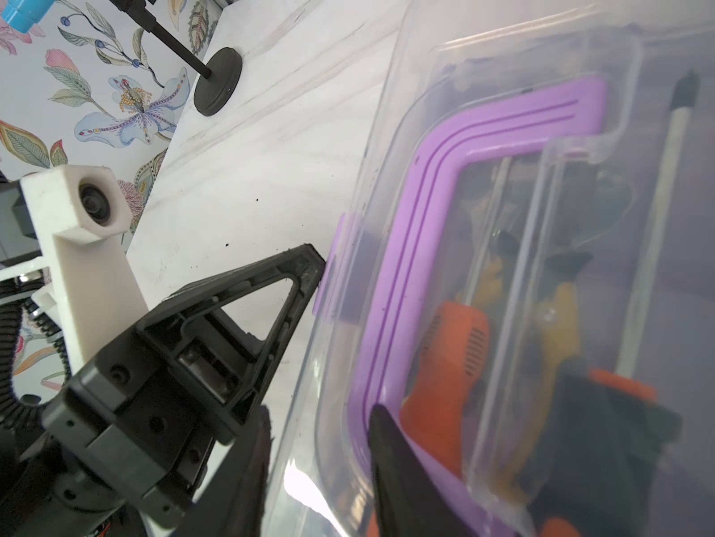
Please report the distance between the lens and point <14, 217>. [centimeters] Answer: around 10.6 cm
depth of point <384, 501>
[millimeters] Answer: around 77 mm
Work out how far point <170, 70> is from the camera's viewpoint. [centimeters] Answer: around 54.6 cm
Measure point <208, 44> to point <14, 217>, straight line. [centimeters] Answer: around 67.4 cm
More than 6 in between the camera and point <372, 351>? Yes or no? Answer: no
